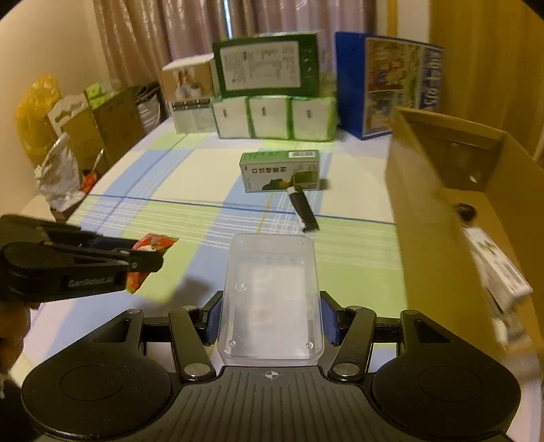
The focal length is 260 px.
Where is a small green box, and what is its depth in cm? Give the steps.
Position in the image: (269, 171)
Edges: (241, 172), (319, 169)
Apparent size = sqrt((319 - 241)^2 + (172 - 169)^2) = 78 px
True size ≈ 11.5 cm
Depth = focal length * true size / apparent size = 260 * 11.5 / 78 = 38.3 cm
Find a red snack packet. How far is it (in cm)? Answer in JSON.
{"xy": [152, 243], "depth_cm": 22.1}
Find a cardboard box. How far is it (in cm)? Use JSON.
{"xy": [444, 162], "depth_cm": 33.0}
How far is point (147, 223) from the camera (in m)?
0.376
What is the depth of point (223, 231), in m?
0.348
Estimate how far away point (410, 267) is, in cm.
24.3
